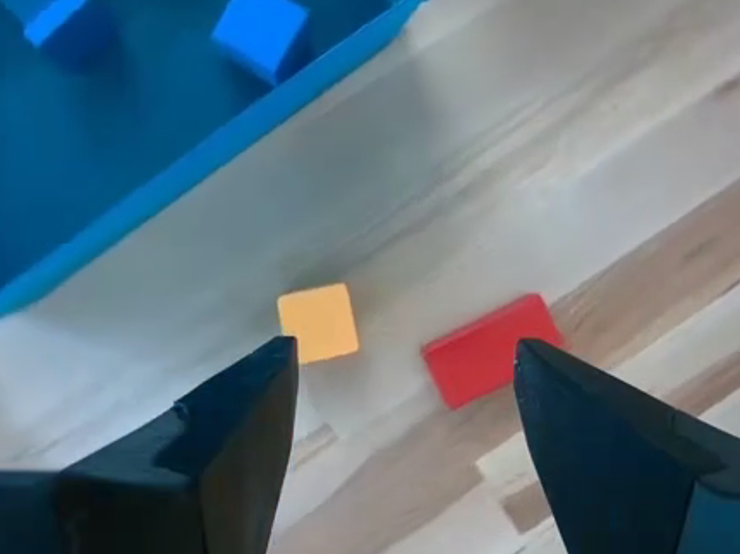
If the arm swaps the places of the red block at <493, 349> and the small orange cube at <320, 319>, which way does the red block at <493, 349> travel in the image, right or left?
left

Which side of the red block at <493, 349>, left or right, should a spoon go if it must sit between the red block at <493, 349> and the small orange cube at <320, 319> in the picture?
left

